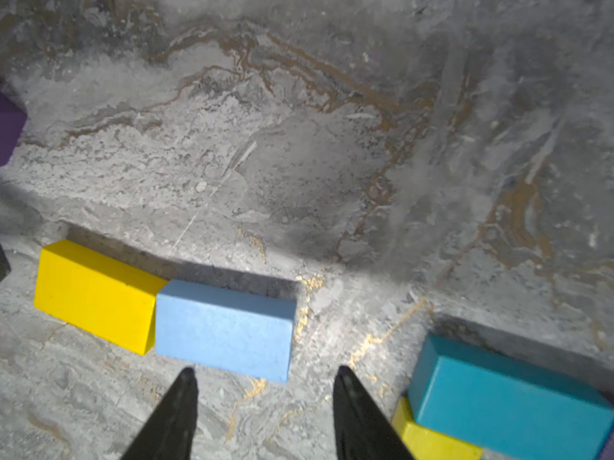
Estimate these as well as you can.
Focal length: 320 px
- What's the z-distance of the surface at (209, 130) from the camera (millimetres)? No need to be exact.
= 129
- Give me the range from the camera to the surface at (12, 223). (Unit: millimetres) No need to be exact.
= 144
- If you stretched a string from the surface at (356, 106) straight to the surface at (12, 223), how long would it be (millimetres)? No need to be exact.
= 175
